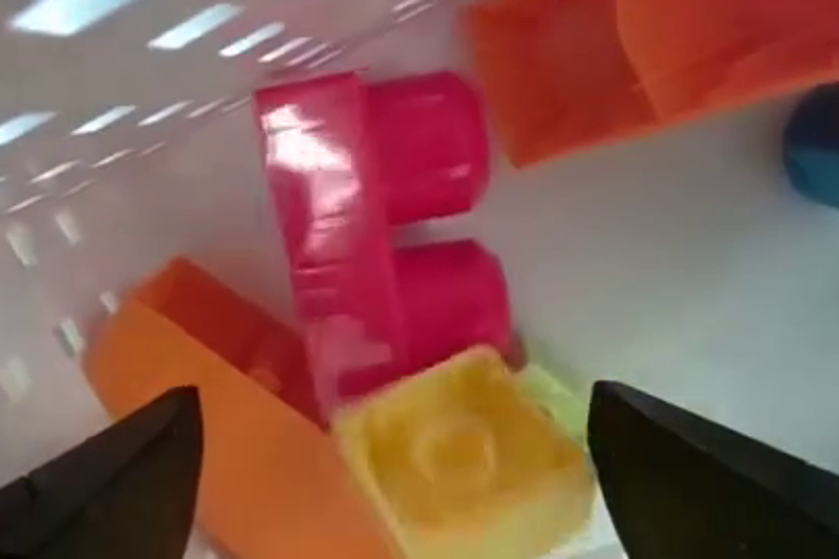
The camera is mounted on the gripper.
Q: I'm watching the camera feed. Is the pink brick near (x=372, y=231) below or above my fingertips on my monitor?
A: The pink brick near (x=372, y=231) appears above the fingertips in the image.
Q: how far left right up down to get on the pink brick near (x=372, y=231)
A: 0.6 cm left and 2.8 cm up should do it.
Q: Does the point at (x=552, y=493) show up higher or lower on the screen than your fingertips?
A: In the picture, the point at (x=552, y=493) appears lower than the fingertips.
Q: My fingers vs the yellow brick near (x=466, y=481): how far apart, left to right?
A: Estimate: 0.8 cm right.
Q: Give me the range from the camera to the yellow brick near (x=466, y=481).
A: The depth is 10.6 cm.
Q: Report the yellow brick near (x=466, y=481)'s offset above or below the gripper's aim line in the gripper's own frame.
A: 0.7 cm down in the tool frame.
